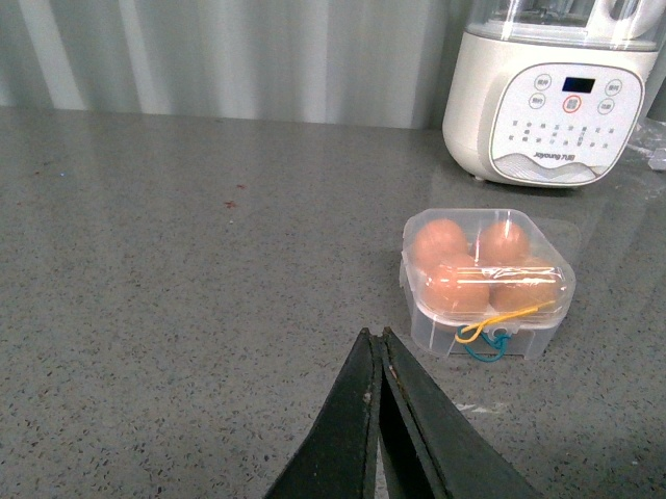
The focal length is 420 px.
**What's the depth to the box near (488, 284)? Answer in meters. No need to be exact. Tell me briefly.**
0.25 m from the camera.

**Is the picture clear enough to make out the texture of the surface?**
Yes, the image is clear enough to see fine speckles across the dark surface.

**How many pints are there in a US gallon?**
There are 8 pints in a US gallon.

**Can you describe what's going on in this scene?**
A dark gripper reaches in from the bottom over a dark, speckled surface. A clear plastic container holding round orange-brown items sits to the right, with a white appliance behind it. A pale backdrop runs along the top of the view.

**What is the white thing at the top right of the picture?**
It is a white kitchen appliance with a clear upper part, a small display and several round buttons on its front.

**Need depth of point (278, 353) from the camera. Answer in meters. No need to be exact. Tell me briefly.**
Close to 0.26 m.

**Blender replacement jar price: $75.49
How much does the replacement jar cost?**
The replacement jar costs $75.49.

